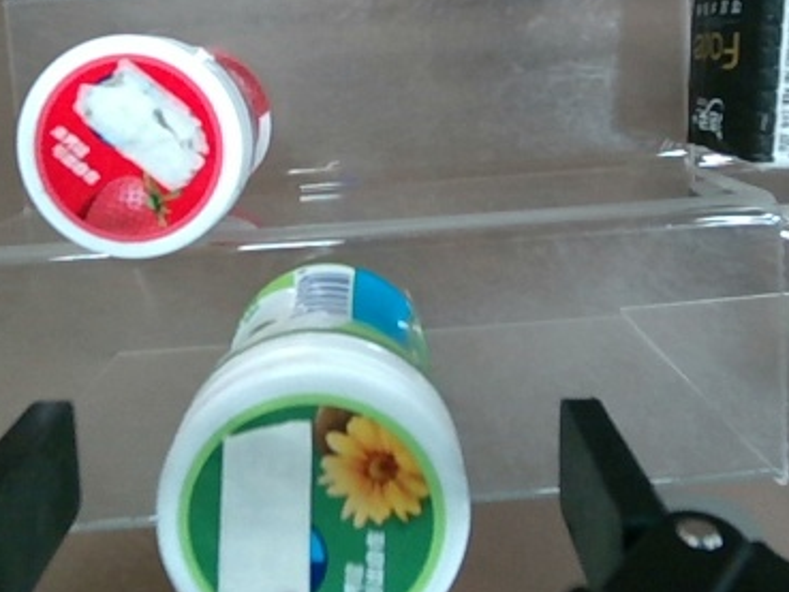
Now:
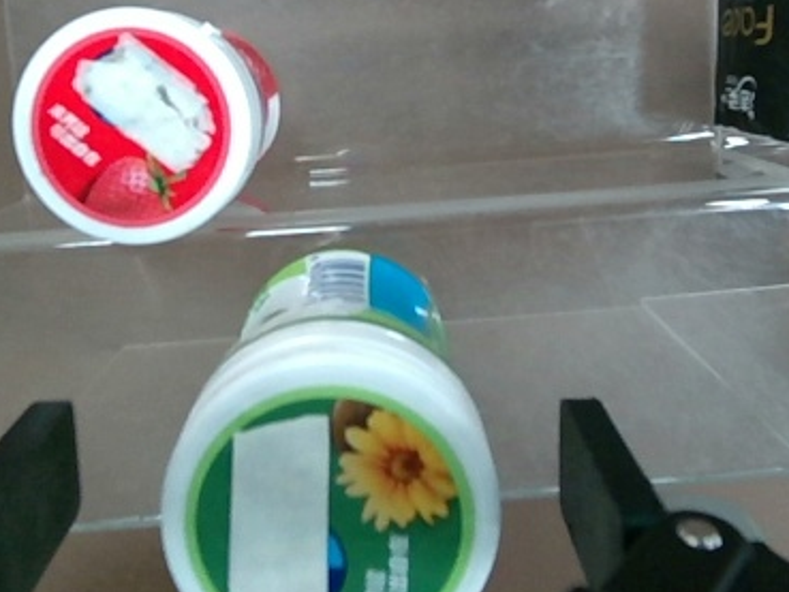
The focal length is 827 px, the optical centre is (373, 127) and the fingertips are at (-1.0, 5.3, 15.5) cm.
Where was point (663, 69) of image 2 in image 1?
[640, 88]
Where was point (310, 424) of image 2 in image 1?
[294, 429]
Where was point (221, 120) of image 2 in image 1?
[214, 141]
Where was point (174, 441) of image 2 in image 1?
[168, 444]
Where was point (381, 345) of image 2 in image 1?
[361, 356]
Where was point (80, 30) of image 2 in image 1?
[81, 57]
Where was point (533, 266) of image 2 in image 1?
[510, 279]
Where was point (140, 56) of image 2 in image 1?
[137, 81]
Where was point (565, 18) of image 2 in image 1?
[545, 39]
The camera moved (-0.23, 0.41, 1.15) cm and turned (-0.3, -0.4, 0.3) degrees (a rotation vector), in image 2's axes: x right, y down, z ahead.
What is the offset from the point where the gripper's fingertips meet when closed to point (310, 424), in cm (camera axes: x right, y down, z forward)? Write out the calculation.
In image 1: (294, 429)
Lens distortion: small
Corrected for the turn = (294, 429) rotated by (0.3, 0.4, -0.3) degrees = (302, 424)
Parallax in x = 302 - 310 = -8 px, too small to triangulate
Depth ~ 12.7 cm
Right of the camera = (x - centre x) * depth / focal length = (310 - 373) * 12.7 / 827 = -1.0 cm
Down from the camera = (y - centre y) * depth / focal length = (424 - 127) * 12.7 / 827 = 4.6 cm
Offset = (right, down, depth) - fingertips = (-1.0, 4.6, 12.7) - (-1.0, 5.3, 15.5) = (0.0, -0.7, -2.8) cm
Would the fingertips close on that exact spot? maybe
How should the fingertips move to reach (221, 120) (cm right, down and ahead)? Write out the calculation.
In image 1: (214, 141)
Lens distortion: small
Corrected for the turn = (214, 141) rotated by (0.3, 0.4, -0.3) degrees = (220, 137)
Parallax in y = 137 - 120 = 17 px
Pixels from centre = 137 - 127 = 10 px
Depth = (focal length * move down - pixels from centre * move ahead) / parallax = (827 * 0.41 - 10 * 1.15) / 17 = (339.07 - 11.5) / 17 = 327.57 / 17 = 19.3 cm
Right of the camera = (x - centre x) * depth / focal length = (221 - 373) * 19.3 / 827 = -3.5 cm
Down from the camera = (y - centre y) * depth / focal length = (120 - 127) * 19.3 / 827 = -0.2 cm
Offset = (right, down, depth) - fingertips = (-3.5, -0.2, 19.3) - (-1.0, 5.3, 15.5) = (-2.5, -5.5, 3.8) cm
Would the fingertips close on that exact spot? no
